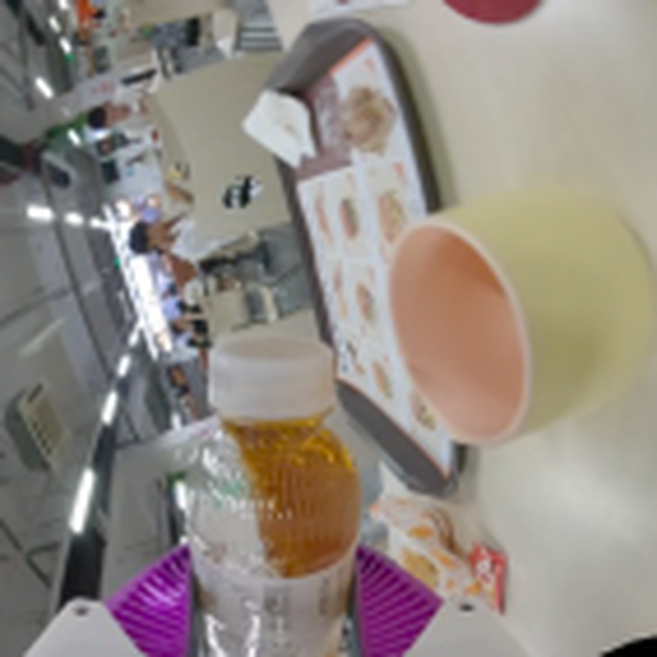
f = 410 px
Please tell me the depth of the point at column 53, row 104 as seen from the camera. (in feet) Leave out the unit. 16.4
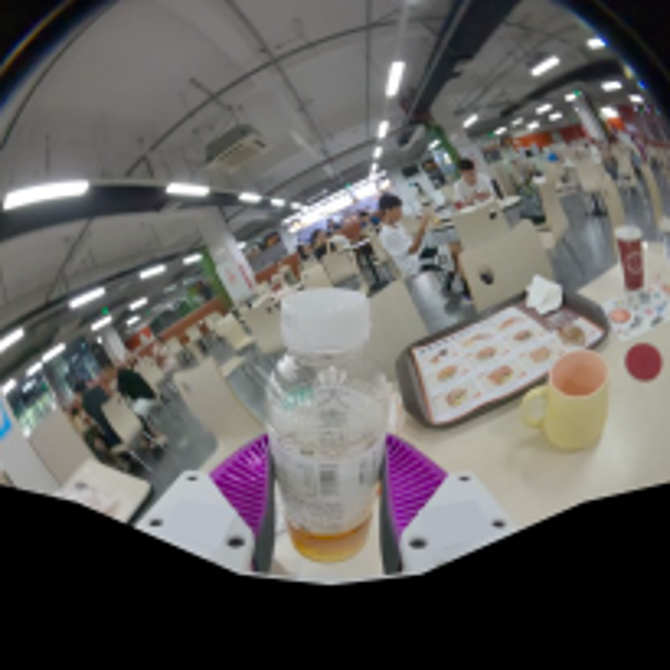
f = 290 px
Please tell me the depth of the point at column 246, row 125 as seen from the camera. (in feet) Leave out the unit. 10.5
